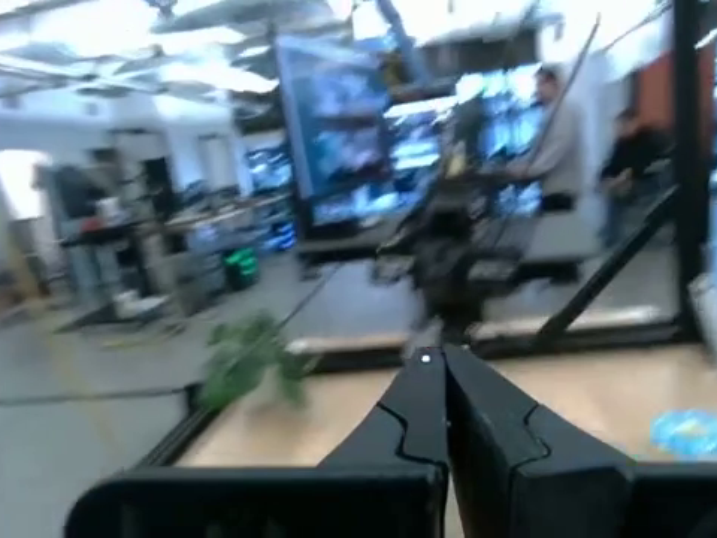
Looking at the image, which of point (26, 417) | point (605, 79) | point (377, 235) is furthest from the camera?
point (605, 79)

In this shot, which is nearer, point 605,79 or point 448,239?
point 448,239

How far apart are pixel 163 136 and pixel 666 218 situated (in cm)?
487.7

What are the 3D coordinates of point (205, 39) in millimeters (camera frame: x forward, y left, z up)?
(4757, 1468, 2210)

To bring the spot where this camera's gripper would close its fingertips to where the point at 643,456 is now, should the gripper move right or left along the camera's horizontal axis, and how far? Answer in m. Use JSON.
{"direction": "right", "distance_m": 0.281}

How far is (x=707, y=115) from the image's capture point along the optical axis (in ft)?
2.040

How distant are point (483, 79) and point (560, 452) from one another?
14.088ft

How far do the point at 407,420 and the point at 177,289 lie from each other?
14.580ft

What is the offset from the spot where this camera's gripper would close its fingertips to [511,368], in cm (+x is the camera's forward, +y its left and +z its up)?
(62.3, -21.9, -13.3)

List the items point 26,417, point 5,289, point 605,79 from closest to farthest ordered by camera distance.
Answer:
point 26,417, point 605,79, point 5,289

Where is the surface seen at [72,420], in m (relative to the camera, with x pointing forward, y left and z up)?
(2.622, 1.502, -0.799)

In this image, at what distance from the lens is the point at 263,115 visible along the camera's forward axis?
5007 millimetres

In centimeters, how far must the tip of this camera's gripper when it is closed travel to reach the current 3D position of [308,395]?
67.7

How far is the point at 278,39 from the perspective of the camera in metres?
1.160

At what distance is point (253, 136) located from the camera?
4.971 metres

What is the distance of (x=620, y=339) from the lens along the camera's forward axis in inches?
28.69

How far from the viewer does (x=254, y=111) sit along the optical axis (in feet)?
16.357

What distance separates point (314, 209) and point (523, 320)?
2.123ft

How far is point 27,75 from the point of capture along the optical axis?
4.431 m

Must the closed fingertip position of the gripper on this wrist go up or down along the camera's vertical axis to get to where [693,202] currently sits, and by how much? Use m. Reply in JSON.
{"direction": "up", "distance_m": 0.114}

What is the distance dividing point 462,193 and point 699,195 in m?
0.343

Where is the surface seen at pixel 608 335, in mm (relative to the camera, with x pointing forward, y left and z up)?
(750, -403, -107)

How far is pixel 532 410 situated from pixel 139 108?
5.365 m

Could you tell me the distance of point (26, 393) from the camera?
3083 mm

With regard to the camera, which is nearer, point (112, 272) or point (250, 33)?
point (112, 272)

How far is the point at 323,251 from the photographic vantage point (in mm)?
1296

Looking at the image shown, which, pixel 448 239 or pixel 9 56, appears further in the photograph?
pixel 9 56
